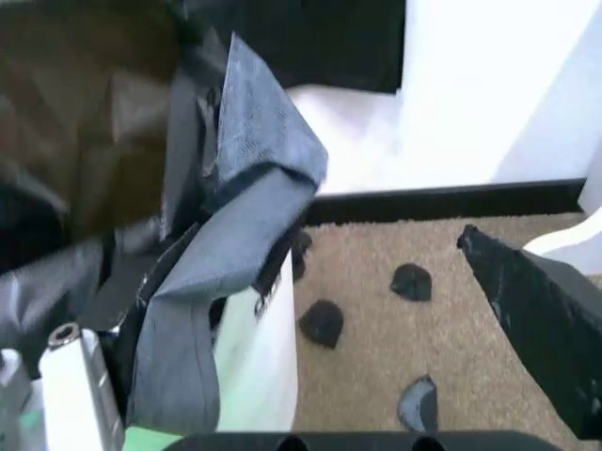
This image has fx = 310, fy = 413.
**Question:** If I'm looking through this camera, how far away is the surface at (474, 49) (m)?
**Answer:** 0.442m or so.

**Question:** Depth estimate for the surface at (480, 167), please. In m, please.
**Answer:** Roughly 0.533m from the viewpoint.

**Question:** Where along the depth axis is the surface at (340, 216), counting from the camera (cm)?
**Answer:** The surface at (340, 216) sits about 59.5cm away.

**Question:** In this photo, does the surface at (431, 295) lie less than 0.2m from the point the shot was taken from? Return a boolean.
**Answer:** false

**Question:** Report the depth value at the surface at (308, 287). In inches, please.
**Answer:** 20.5in or so.

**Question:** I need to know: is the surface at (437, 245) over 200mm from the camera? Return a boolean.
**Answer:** true

